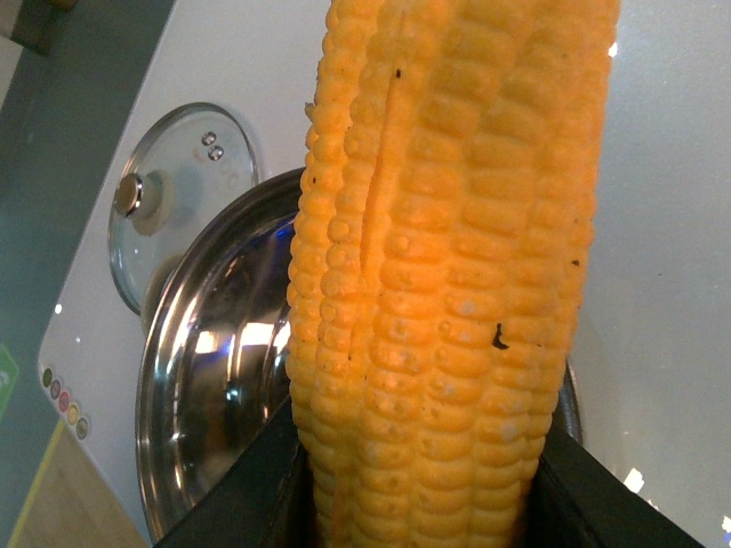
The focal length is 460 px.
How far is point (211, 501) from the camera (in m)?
0.061
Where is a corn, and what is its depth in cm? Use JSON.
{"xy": [444, 274], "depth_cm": 6.0}
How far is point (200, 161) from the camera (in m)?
0.429
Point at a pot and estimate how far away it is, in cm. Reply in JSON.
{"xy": [183, 344], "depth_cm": 25.2}
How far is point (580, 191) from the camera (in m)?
0.062
